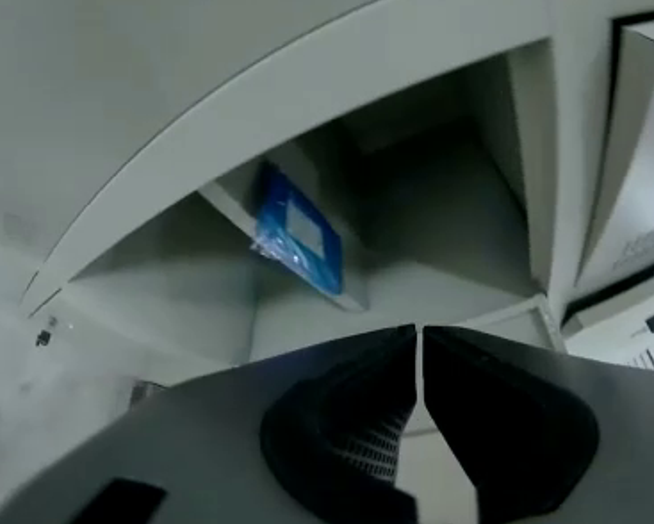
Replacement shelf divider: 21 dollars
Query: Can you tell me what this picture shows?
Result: A gripper with two black fingers points toward a white shelf unit with a curved edge, where a shiny blue packet leans on a divider.
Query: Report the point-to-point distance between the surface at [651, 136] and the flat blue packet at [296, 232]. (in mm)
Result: 267 mm
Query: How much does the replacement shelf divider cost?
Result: The replacement shelf divider costs 21 dollars.
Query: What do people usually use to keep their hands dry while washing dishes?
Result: Rubber gloves
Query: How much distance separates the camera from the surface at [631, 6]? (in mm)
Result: 26 mm
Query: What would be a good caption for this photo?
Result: A robot gripper faces a blue packet in a white cubby.
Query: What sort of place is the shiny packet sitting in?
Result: It is in a pale, open shelf unit with dividers and a curved edge.
